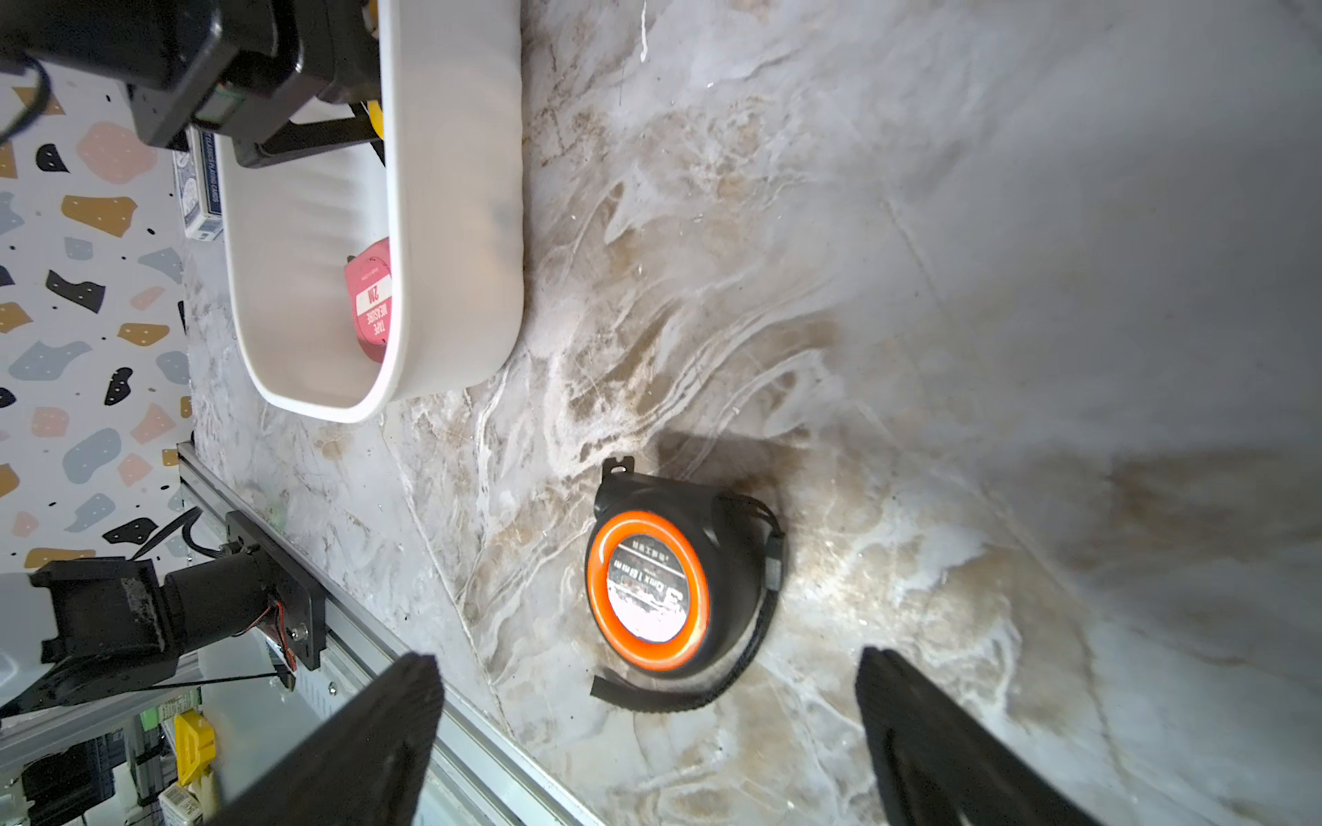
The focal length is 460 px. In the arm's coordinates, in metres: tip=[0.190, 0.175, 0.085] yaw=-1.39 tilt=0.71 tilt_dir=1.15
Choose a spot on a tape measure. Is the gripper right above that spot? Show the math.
Tape measure: at (682, 569)
Going straight down, the gripper lands at: (751, 585)
Gap right in the image ≈ -0.016 m
Gap up in the image ≈ 0.005 m
Image right, in the arm's axes = (cos(yaw), sin(yaw)) = (cos(-1.39), sin(-1.39)) = (0.180, -0.984)
Image up, in the arm's axes = (-sin(yaw), cos(yaw)) = (0.984, 0.180)
Move = gap right × image right + gap up × image up = -0.016 × (0.180, -0.984) + 0.005 × (0.984, 0.180) = (0.002, 0.017) m
Goal = tip + move = (0.190, 0.175) + (0.002, 0.017) = (0.192, 0.192) m
Length of the move = √(0.002² + 0.017²) = 0.017 m
Lined up (within 0.02 m)? 0.017 < 0.02, so yes
